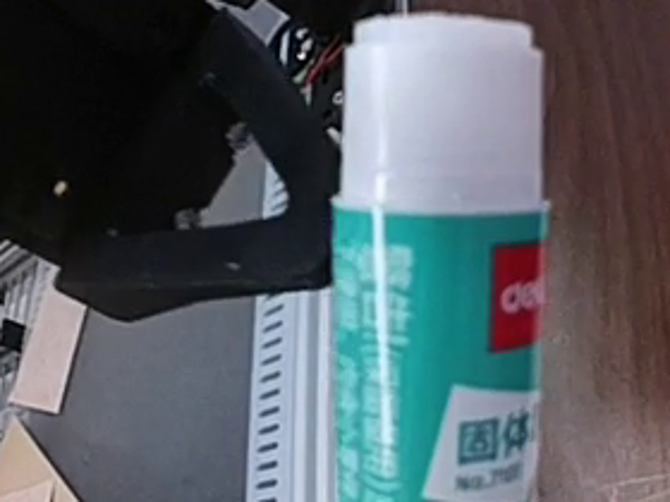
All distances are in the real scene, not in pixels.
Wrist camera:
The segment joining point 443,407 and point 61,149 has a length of 0.113 metres.
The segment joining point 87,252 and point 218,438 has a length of 0.363 metres.
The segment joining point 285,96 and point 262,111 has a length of 0.005 metres.
